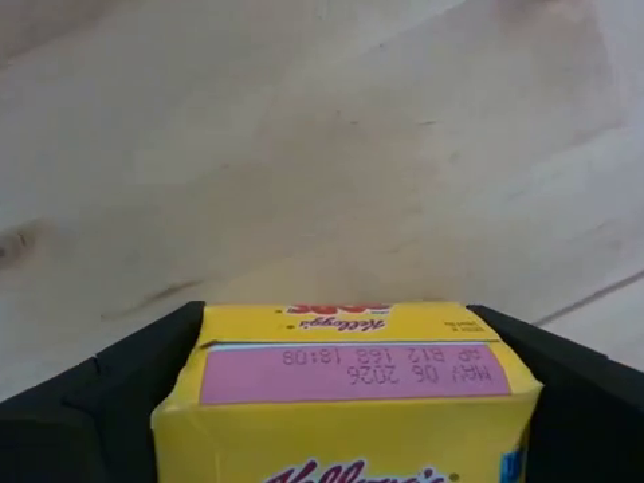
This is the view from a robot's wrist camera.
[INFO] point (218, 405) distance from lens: 68 millimetres
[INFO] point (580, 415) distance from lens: 71 millimetres
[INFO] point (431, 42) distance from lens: 105 millimetres
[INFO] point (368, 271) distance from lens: 118 millimetres
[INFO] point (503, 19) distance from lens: 106 millimetres
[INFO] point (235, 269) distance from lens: 113 millimetres
